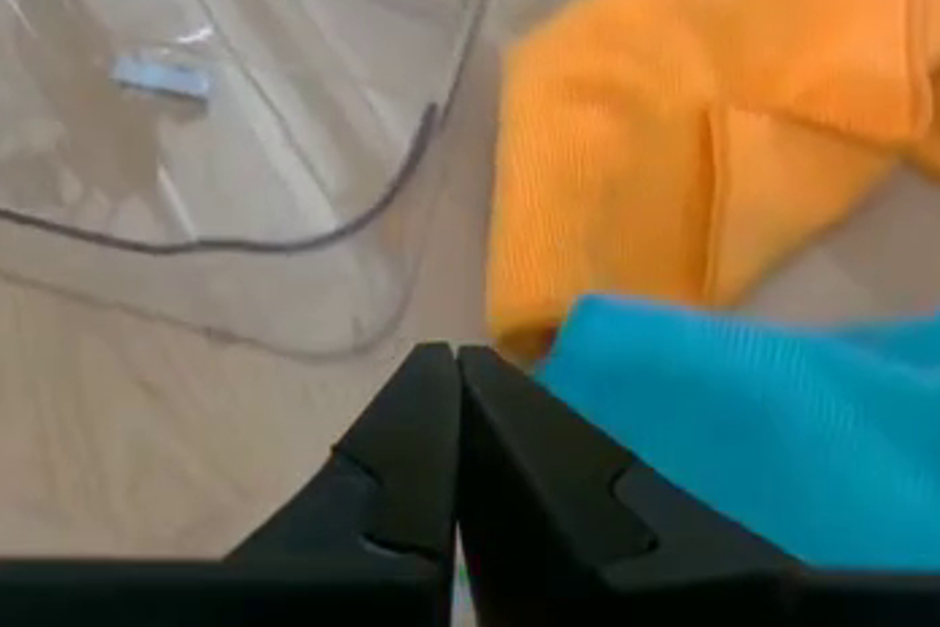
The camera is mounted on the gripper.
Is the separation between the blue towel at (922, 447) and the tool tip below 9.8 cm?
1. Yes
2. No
2
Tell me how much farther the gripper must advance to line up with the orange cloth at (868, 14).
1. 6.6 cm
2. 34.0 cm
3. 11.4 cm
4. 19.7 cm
4
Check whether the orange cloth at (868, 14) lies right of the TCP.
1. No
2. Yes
2
